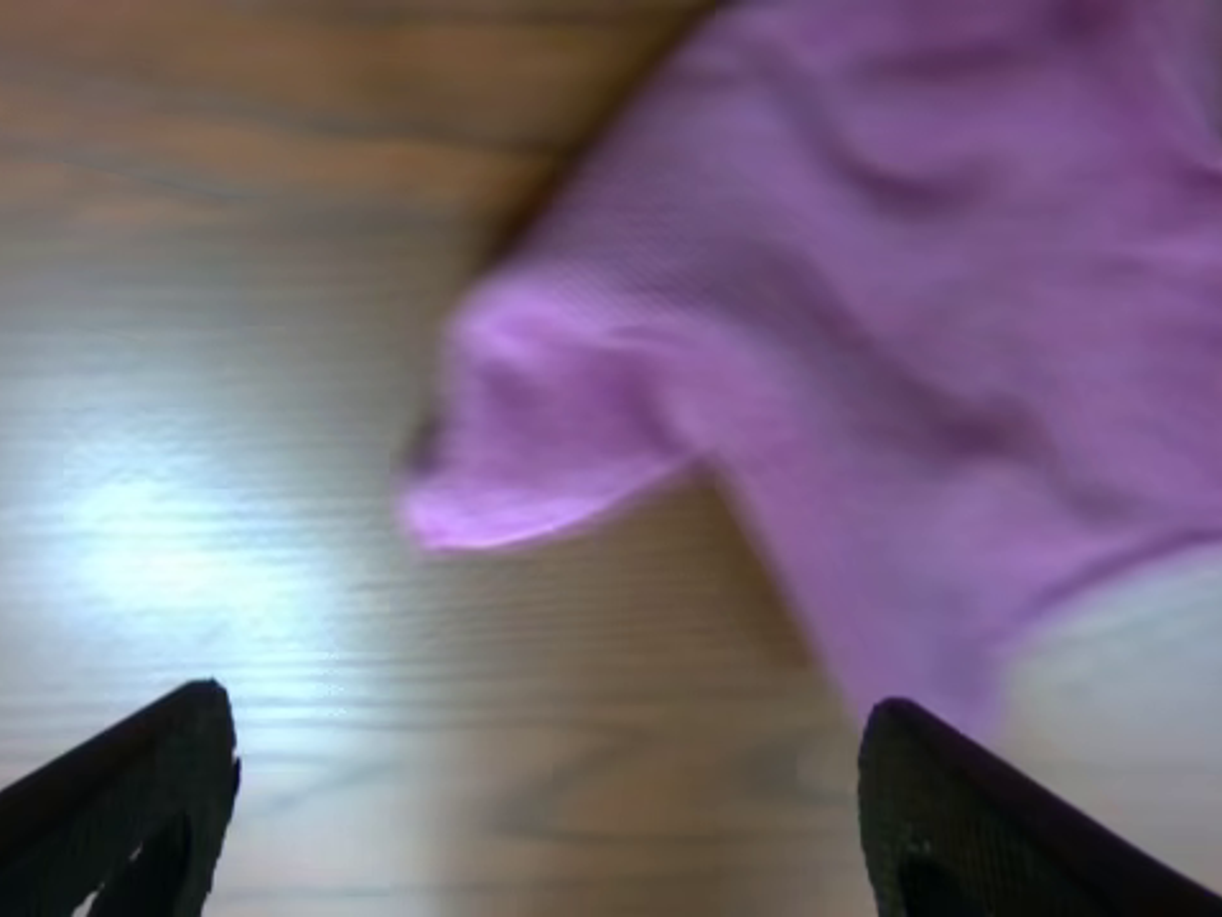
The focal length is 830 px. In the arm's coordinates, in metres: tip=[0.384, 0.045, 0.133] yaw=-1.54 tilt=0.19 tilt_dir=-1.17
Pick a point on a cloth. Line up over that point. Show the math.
Cloth: at (912, 284)
Going straight down, the gripper lands at: (456, 406)
Error right in the picture: about 0.134 m
Error up in the picture: about 0.029 m
Picture right, in the arm's axes = (cos(yaw), sin(yaw)) = (cos(-1.54), sin(-1.54)) = (0.031, -1.000)
Picture up, in the arm's axes = (-sin(yaw), cos(yaw)) = (1.000, 0.031)
Move = error right * picture right + error up * picture up = 0.134 * (0.031, -1.000) + 0.029 * (1.000, 0.031) = (0.033, -0.133) m
New position = tip + move = (0.384, 0.045) + (0.033, -0.133) = (0.417, -0.088) m
Distance to move = sqrt(0.033^2 + (-0.133)^2) = 0.137 m
Lined up to begin with (within 0.02 m)? 0.137 >= 0.02, so no
